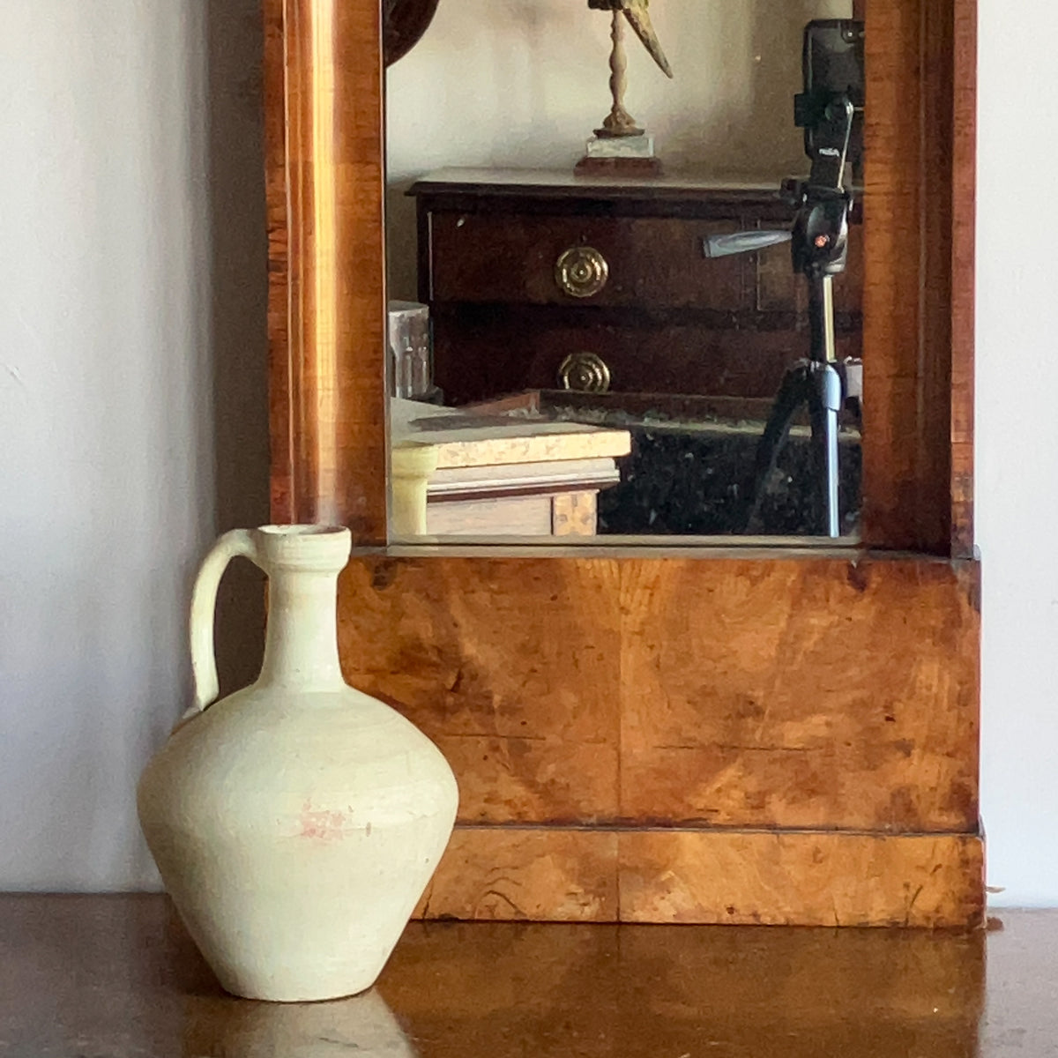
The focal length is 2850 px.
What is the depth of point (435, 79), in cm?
162.2
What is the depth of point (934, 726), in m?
1.598
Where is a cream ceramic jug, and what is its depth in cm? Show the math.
Pixel: (294, 793)
Opposite edges: (277, 525), (307, 1000)
Size in the image = √((307 − 277)² + (1000 − 525)²) = 476 px
Actual size ≈ 25.0 cm
Depth = focal length × actual size / size in the image = 2850 × 25.0 / 476 = 149.7 cm
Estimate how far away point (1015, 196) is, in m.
1.626
